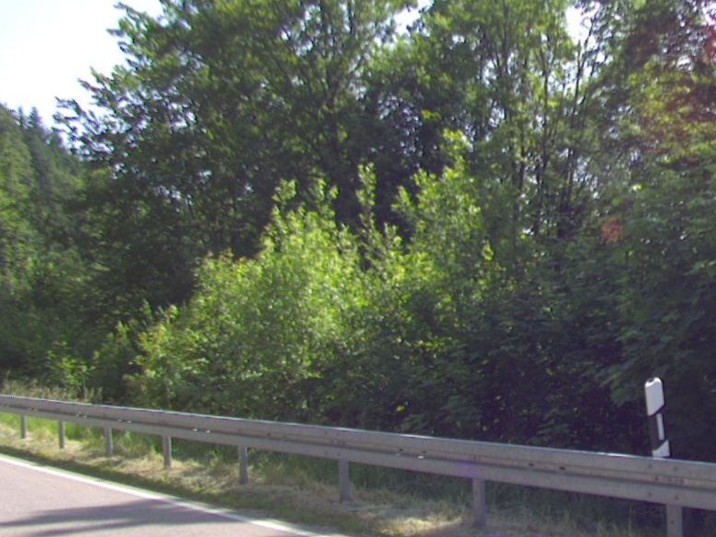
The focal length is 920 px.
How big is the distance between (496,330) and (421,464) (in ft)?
12.6

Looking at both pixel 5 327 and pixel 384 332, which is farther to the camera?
pixel 5 327

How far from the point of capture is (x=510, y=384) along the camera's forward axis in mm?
12310

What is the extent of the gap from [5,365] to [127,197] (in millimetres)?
12049

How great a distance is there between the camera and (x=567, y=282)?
13371 millimetres

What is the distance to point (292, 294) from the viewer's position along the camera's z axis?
678 inches

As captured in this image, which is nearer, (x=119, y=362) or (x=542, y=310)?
(x=542, y=310)

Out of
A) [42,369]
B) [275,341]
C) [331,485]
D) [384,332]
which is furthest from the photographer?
[42,369]

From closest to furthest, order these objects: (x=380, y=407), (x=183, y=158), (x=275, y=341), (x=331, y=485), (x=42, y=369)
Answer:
1. (x=331, y=485)
2. (x=380, y=407)
3. (x=275, y=341)
4. (x=42, y=369)
5. (x=183, y=158)

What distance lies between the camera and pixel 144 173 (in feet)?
134

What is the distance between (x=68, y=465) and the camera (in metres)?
13.7

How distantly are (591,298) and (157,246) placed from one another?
31.0 m

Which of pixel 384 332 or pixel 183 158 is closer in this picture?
pixel 384 332

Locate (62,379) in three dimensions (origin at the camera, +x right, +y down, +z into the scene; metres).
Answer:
(-8.23, 3.14, 28.14)

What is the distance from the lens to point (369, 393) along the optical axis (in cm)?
1479

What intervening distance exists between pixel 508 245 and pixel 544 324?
1.26 metres

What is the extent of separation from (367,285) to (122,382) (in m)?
13.2

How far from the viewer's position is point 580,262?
40.5 ft

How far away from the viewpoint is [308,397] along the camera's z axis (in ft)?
55.1

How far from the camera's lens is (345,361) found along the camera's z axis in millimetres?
14553

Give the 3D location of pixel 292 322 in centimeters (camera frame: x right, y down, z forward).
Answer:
(-103, 89, 1563)

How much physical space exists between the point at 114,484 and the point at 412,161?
23722mm

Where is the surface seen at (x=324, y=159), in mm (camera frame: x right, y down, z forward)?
(-1077, -3906, 35305)
